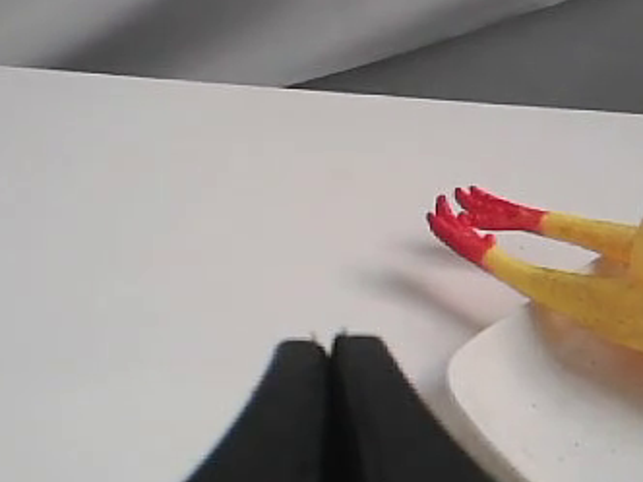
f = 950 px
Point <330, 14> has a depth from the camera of 85.2 cm.
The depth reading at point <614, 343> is 44.4 cm.
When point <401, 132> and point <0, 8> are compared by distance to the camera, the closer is point <401, 132>.
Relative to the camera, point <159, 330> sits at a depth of 44.4 cm.
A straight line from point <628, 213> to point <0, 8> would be 59.8 cm long.
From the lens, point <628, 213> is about 55.6 cm away.
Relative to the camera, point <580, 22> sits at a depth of 85.8 cm.
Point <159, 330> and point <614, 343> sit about 21.0 cm from each other.
